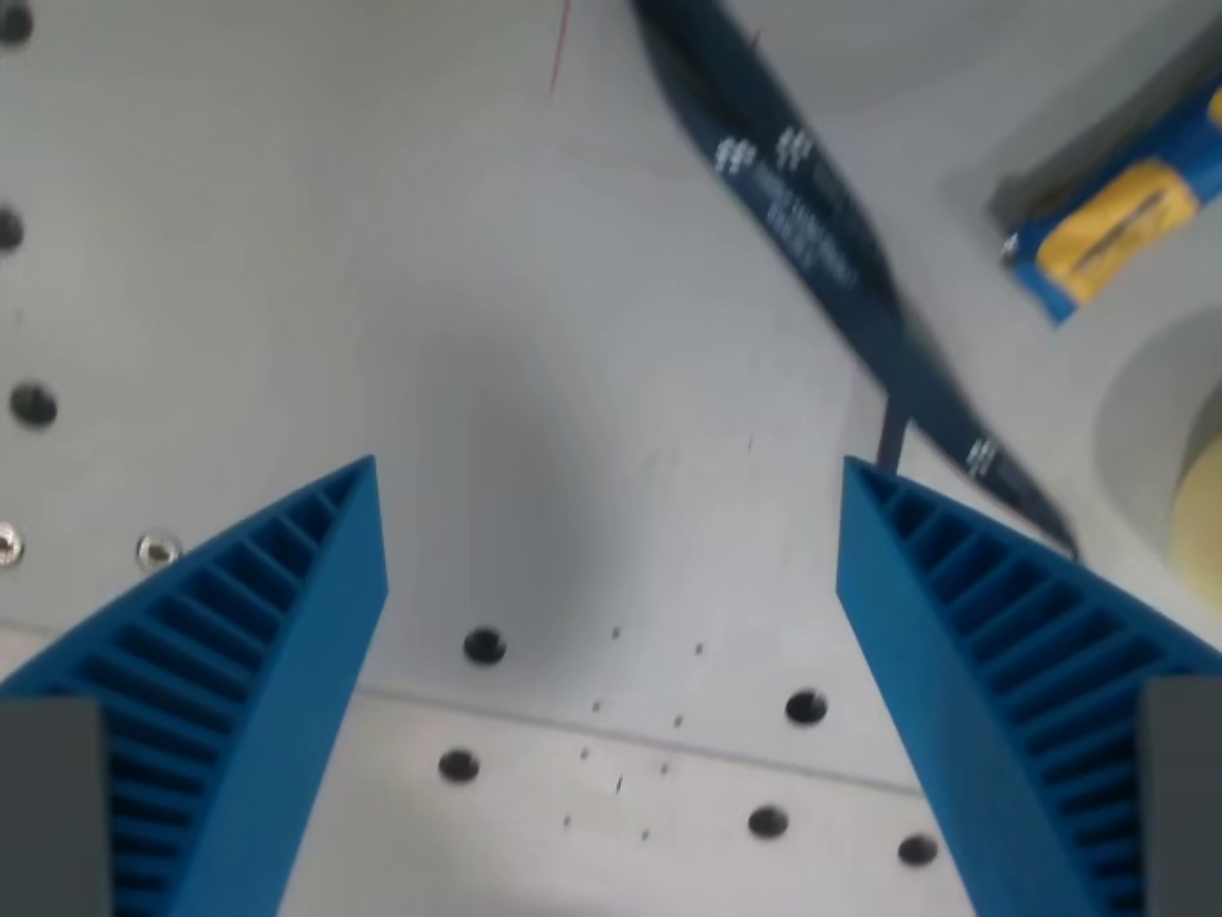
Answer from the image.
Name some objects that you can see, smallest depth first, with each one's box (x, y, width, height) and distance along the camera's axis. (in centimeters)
1. dark blue strap: [634, 0, 443, 556]; 39.5 cm
2. blue yellow battery: [1010, 76, 212, 247]; 40.1 cm

